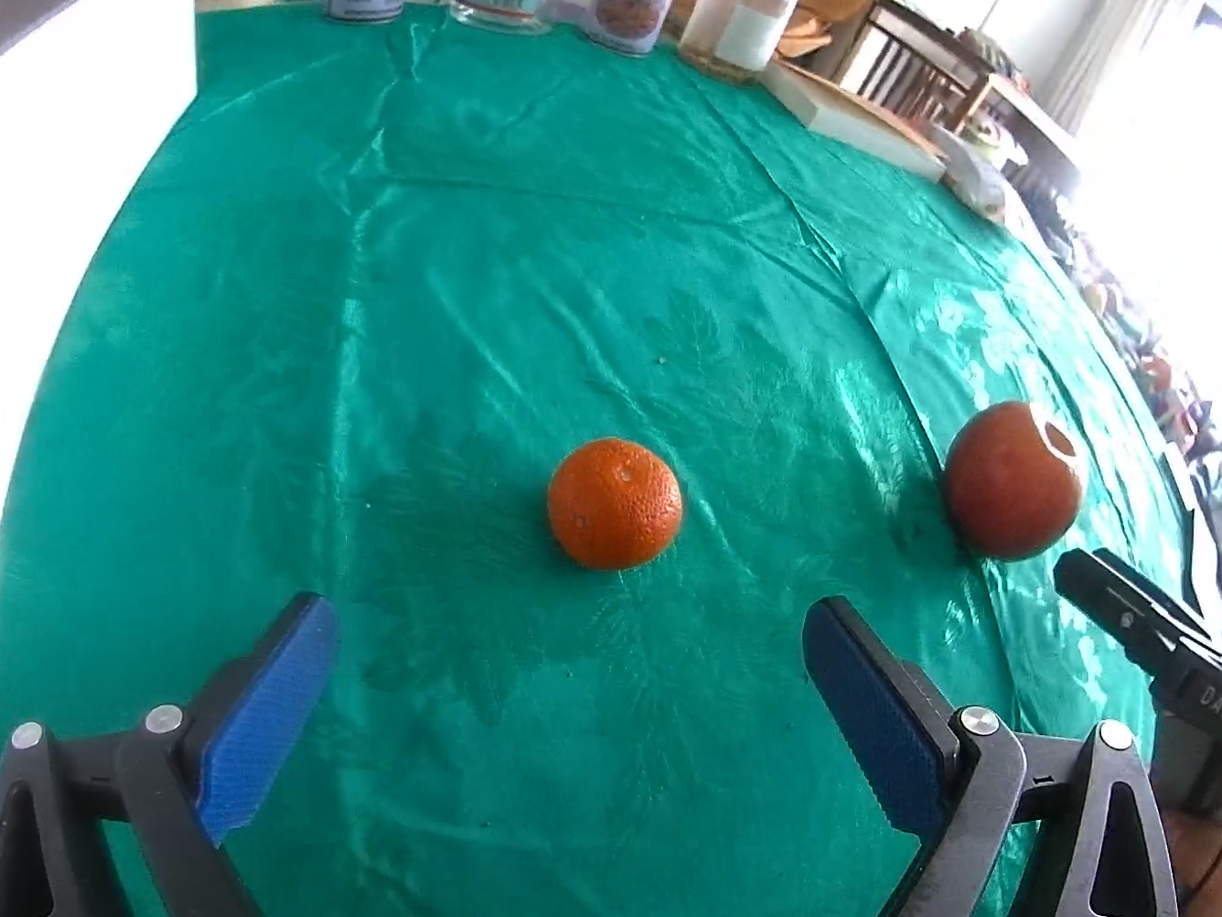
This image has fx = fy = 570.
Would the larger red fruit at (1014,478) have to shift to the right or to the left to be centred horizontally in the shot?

Left

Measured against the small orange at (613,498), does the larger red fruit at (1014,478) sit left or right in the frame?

Right

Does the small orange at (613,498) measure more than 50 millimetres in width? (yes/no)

No

